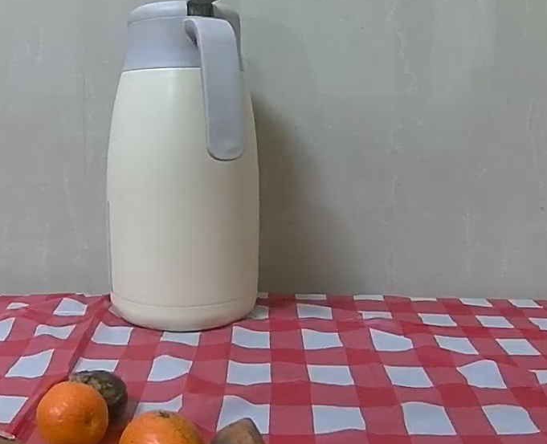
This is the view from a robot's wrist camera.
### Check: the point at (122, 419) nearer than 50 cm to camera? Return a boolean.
True

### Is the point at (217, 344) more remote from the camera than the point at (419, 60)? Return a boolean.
False

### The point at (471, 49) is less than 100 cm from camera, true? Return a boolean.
True

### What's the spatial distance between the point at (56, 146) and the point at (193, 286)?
Straight line: 23.2 cm.

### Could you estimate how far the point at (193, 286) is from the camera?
46.6 cm, roughly.

